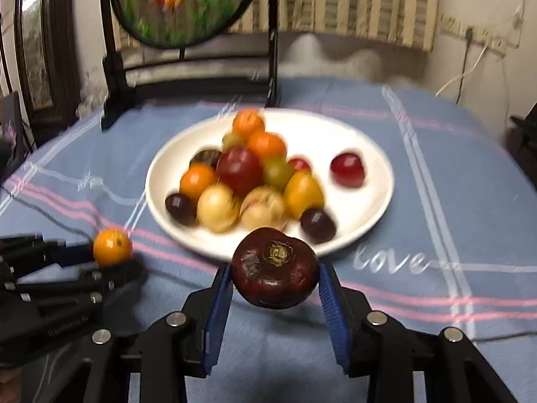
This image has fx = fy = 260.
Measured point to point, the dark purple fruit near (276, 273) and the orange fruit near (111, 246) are 13.2 cm apart.
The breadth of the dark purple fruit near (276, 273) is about 4.1 cm.
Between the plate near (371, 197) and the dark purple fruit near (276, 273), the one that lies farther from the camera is the plate.
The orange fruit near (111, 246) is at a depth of 16.4 cm.
